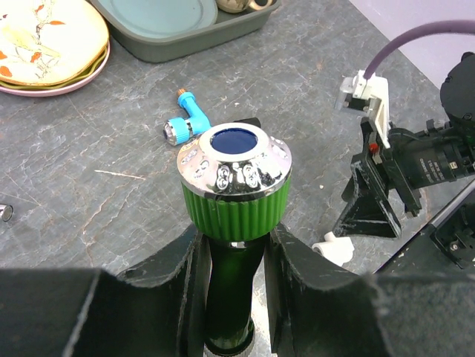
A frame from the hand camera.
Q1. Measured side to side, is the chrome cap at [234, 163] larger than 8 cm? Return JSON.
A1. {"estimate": false}

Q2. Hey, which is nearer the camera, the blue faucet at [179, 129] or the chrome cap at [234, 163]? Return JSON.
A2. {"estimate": "chrome cap"}

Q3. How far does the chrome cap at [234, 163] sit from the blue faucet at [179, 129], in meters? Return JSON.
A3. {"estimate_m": 0.346}

